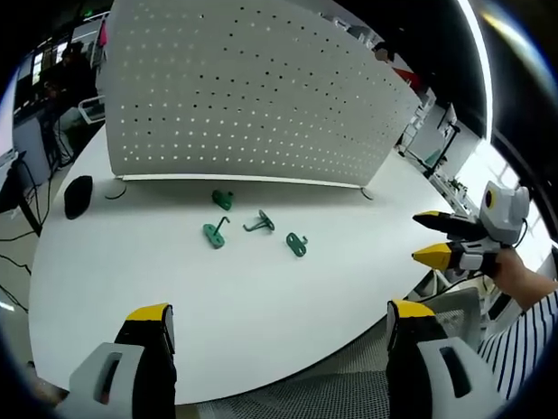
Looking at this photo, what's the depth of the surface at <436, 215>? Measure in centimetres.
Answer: 23.0 cm.
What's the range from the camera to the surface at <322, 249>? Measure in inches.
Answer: 13.7 in.
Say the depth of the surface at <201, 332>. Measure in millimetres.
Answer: 182 mm.
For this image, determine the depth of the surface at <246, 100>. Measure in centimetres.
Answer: 28.5 cm.
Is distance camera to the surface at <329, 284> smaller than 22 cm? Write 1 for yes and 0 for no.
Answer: 0
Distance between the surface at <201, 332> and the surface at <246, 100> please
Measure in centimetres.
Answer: 35.1 cm.
